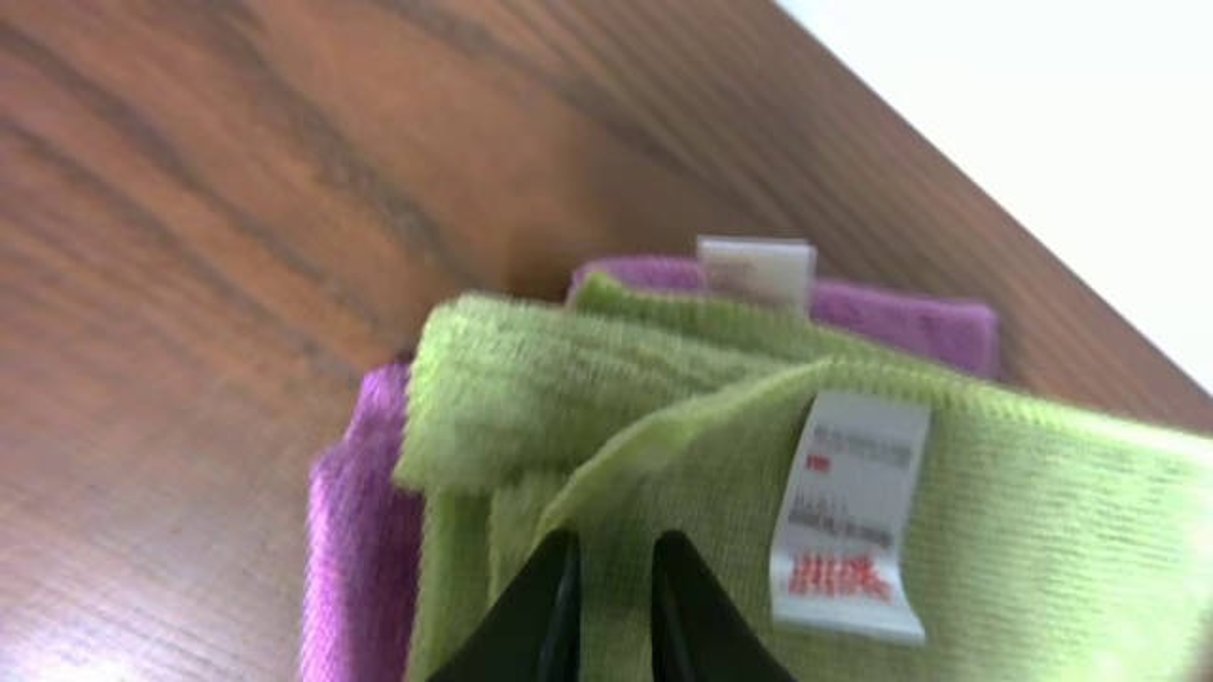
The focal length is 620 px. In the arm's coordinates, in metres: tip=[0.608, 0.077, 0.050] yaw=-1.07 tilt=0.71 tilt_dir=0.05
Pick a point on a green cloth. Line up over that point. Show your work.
Green cloth: at (609, 415)
Going straight down, the gripper lands at: (576, 546)
Gap right in the picture: about 0.008 m
Gap up in the picture: about 0.023 m
Picture right, in the arm's axes = (cos(yaw), sin(yaw)) = (cos(-1.07), sin(-1.07)) = (0.480, -0.877)
Picture up, in the arm's axes = (-sin(yaw), cos(yaw)) = (0.877, 0.480)
Move = gap right * picture right + gap up * picture up = 0.008 * (0.480, -0.877) + 0.023 * (0.877, 0.480) = (0.024, 0.004) m
New position = tip + move = (0.608, 0.077) + (0.024, 0.004) = (0.632, 0.081) m
Distance to move = sqrt(0.024^2 + 0.004^2) = 0.024 m
Lined up before moving (within 0.02 m)? 0.024 >= 0.02, so no
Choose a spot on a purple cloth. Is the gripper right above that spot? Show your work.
Purple cloth: at (364, 514)
Going straight down, the gripper lands at: (576, 546)
Gap right in the picture: about -0.036 m
Gap up in the picture: about 0.004 m
Picture right, in the arm's axes = (cos(yaw), sin(yaw)) = (cos(-1.07), sin(-1.07)) = (0.480, -0.877)
Picture up, in the arm's axes = (-sin(yaw), cos(yaw)) = (0.877, 0.480)
Move = gap right * picture right + gap up * picture up = -0.036 * (0.480, -0.877) + 0.004 * (0.877, 0.480) = (-0.014, 0.033) m
New position = tip + move = (0.608, 0.077) + (-0.014, 0.033) = (0.594, 0.110) m
Distance to move = sqrt((-0.014)^2 + 0.033^2) = 0.036 m
Lined up (within 0.02 m)? 0.036 >= 0.02, so no
